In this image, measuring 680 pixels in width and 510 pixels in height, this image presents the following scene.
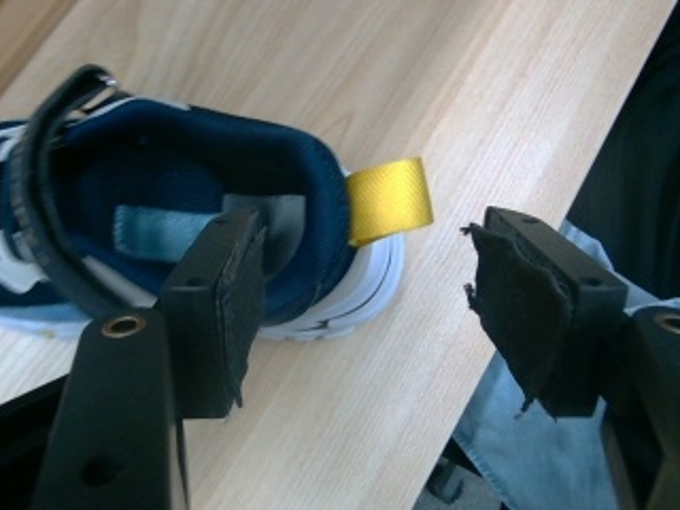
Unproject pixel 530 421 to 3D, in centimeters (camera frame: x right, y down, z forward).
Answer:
(13.4, 11.7, 32.3)

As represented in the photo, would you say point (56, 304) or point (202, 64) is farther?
point (202, 64)

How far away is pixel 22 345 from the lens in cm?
21.0

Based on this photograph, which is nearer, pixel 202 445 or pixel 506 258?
pixel 506 258

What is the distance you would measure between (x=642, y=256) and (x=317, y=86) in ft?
0.725

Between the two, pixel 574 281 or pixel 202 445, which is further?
pixel 202 445

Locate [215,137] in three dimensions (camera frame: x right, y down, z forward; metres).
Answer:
(-0.042, -0.040, 0.154)

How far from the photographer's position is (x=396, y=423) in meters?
0.221

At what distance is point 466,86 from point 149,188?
0.174 metres

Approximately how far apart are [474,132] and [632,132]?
0.429 feet

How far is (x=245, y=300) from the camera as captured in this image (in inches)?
3.68

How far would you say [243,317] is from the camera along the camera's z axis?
9.1cm

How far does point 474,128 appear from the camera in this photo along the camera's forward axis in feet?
0.805

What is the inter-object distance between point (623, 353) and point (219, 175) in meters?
0.136

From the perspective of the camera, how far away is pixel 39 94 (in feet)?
0.742

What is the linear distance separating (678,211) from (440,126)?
156 mm

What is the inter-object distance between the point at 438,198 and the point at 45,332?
0.195m

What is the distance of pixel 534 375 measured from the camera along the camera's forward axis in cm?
8.7

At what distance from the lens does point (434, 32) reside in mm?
251

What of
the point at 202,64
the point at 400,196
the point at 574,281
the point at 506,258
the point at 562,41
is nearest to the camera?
the point at 574,281

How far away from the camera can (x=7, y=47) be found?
0.222m

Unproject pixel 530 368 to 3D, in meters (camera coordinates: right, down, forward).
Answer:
(0.037, 0.022, 0.089)

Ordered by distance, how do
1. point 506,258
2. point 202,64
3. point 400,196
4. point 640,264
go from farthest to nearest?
point 640,264
point 202,64
point 400,196
point 506,258
